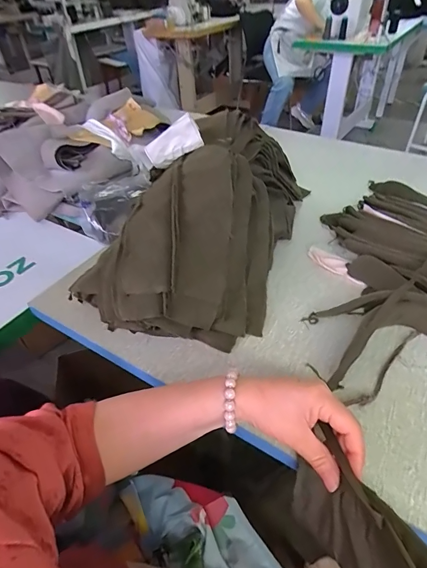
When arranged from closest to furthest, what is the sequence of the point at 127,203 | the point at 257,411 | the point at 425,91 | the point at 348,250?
the point at 257,411, the point at 348,250, the point at 127,203, the point at 425,91

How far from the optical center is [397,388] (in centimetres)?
41.0

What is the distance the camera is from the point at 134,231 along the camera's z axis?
1.526 feet

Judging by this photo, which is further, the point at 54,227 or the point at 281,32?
the point at 281,32

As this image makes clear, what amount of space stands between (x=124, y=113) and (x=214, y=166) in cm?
44.6

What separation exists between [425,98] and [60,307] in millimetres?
2725

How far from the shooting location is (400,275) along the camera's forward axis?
19.60 inches

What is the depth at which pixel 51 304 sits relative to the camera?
0.537 metres

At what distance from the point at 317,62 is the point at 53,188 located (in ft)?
7.856

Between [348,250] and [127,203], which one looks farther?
[127,203]

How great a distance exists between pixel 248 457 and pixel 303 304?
480mm

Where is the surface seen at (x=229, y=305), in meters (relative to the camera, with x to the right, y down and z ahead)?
(0.021, 0.028, 0.474)

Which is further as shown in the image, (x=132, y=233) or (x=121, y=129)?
(x=121, y=129)

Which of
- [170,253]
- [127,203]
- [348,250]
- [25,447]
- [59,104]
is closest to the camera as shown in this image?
[25,447]

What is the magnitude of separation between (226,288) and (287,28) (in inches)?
102.13

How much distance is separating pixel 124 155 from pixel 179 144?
250mm

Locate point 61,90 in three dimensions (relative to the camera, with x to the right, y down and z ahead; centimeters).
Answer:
(-37.6, -47.9, 89.5)

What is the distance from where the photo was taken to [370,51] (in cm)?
194.2

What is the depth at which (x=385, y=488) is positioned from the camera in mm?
336

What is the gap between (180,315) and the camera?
43.8cm

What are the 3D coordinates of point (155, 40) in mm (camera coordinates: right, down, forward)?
(-383, -1606, 2386)

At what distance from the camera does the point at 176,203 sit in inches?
18.26

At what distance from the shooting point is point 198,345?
1.516ft
